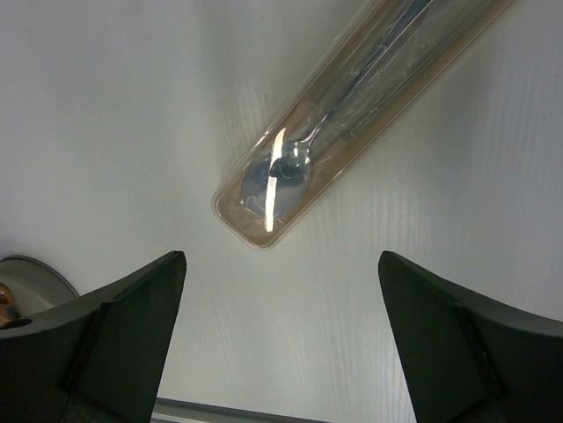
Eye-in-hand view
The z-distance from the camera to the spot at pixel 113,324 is 9cm.
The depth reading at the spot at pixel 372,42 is 17cm.
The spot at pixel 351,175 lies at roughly 21cm from the camera.
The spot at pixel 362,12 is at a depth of 17cm.
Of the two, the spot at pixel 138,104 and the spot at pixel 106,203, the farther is the spot at pixel 106,203.
